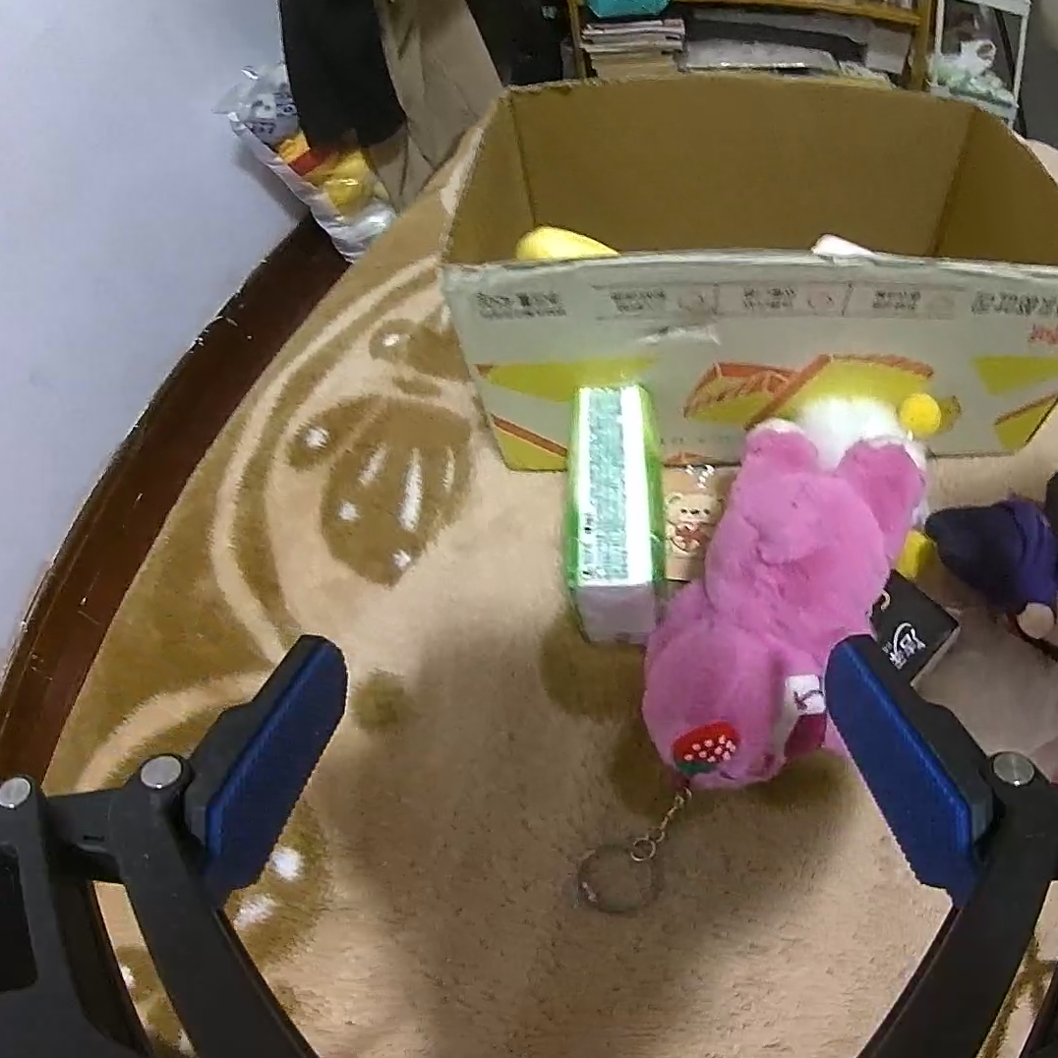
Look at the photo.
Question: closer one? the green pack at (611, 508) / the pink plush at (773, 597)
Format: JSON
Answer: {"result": "pink plush"}

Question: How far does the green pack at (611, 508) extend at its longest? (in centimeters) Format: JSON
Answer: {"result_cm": 8.6}

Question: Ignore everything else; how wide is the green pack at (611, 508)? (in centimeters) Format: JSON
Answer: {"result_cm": 2.9}

